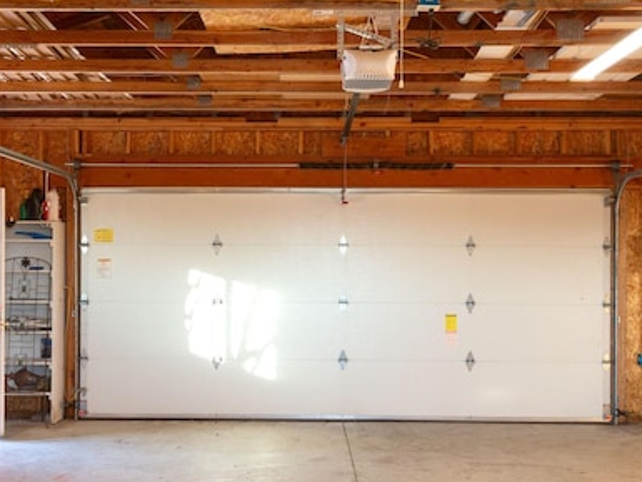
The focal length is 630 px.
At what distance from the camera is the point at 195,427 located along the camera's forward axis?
603 centimetres

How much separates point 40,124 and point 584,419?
6.36 m

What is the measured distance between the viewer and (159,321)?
251 inches

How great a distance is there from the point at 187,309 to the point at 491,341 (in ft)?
10.3

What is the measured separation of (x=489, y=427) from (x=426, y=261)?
5.83ft

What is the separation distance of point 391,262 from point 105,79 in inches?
128

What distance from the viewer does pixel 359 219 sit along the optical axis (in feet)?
21.5

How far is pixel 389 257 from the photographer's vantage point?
21.4 feet

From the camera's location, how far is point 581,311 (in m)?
6.57

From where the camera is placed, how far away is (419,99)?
5.92 m

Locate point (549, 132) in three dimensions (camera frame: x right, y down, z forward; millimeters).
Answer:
(2386, -1127, 6798)

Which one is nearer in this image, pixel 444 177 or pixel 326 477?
pixel 326 477

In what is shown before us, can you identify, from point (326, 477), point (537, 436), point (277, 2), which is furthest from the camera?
point (537, 436)

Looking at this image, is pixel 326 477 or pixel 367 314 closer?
pixel 326 477

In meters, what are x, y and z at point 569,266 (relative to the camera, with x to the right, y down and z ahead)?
(2.54, 0.27, 6.60)

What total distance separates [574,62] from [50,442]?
212 inches

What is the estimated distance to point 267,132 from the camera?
6674 mm

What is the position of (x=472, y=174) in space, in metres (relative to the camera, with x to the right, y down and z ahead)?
(1.55, -0.68, 6.60)

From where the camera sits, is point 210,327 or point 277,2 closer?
point 277,2

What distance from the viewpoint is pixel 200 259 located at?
21.1 feet

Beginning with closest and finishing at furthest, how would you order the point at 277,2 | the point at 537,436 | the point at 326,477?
1. the point at 277,2
2. the point at 326,477
3. the point at 537,436

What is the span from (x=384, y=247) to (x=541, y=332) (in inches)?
72.0

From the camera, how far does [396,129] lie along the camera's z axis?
6.66 meters
